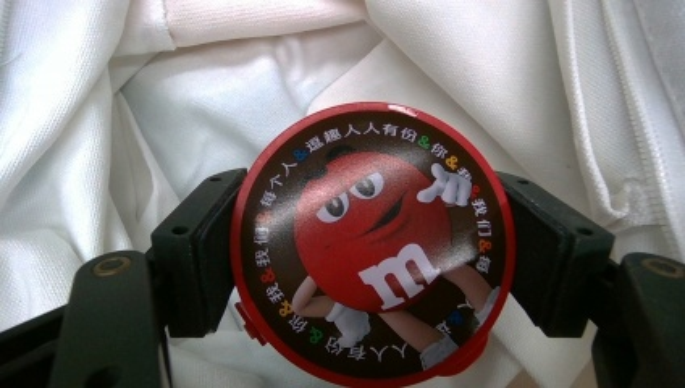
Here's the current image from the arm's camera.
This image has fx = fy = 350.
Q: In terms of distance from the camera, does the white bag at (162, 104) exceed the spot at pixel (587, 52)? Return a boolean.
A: true
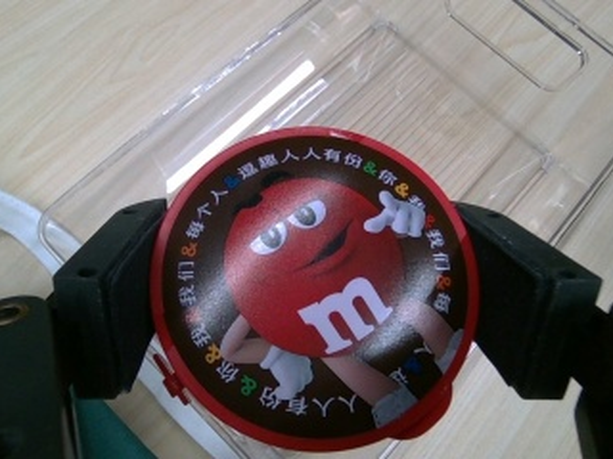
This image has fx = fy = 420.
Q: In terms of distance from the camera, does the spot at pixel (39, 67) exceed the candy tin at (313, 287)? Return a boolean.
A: true
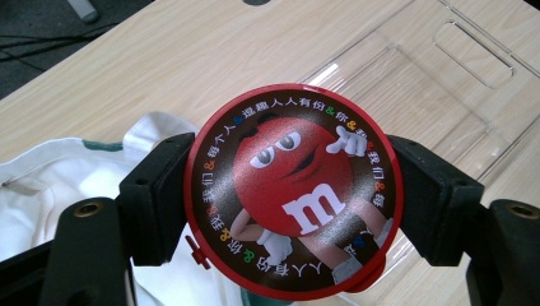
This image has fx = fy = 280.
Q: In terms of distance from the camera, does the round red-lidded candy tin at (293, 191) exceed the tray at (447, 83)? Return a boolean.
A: false
